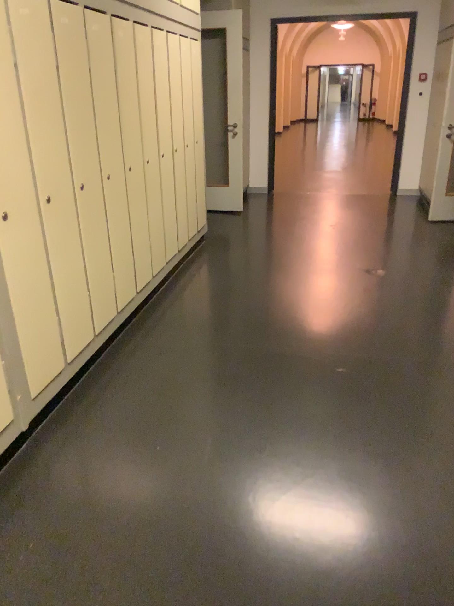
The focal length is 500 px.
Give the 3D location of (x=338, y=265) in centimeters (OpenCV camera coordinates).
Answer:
(95, -26, 422)

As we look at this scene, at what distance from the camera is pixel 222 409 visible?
7.78 ft

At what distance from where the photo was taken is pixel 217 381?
8.52 ft

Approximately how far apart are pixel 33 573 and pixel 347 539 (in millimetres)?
1016

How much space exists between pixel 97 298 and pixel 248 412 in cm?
103

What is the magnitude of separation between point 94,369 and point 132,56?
1.81 metres

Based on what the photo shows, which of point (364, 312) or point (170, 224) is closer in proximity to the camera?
point (364, 312)

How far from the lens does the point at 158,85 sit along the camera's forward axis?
3.37 metres

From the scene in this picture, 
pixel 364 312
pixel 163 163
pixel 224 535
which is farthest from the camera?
pixel 163 163

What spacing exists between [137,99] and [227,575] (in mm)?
2589

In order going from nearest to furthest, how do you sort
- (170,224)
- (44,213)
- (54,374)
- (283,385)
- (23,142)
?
(23,142), (44,213), (54,374), (283,385), (170,224)

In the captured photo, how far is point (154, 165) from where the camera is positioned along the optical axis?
3.39 meters

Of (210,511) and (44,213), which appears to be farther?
(44,213)

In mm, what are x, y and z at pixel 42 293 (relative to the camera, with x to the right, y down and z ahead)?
(-786, -12, 2146)

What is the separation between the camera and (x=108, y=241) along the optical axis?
9.20ft

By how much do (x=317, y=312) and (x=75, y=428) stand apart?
69.6 inches

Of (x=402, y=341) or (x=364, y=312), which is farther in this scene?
(x=364, y=312)

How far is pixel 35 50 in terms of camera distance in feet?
6.57

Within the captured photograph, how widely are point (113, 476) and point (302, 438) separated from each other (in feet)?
2.63

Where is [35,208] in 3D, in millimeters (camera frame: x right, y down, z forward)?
(-781, -360, 2051)

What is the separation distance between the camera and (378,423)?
2.24m

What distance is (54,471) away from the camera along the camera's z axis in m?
2.00

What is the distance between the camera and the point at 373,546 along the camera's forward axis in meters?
1.64
